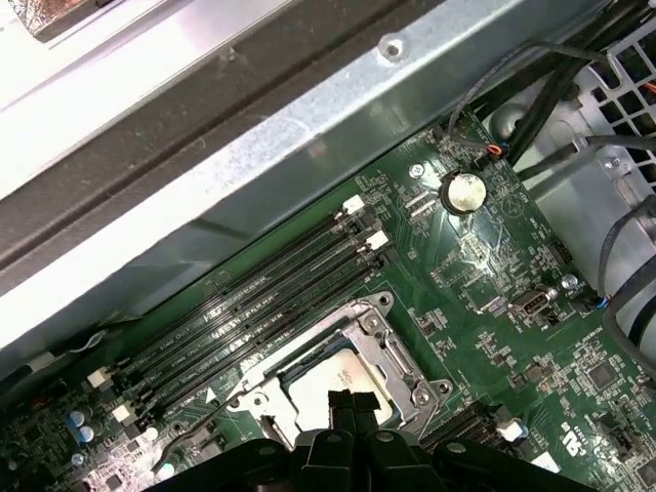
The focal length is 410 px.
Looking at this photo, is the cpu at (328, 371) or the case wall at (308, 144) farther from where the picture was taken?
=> The cpu
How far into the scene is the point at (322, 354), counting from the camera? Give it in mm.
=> 206mm
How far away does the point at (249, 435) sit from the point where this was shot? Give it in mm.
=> 209mm
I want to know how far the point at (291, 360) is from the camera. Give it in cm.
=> 21cm
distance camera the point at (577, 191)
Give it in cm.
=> 23cm
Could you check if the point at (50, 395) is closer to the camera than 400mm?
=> Yep
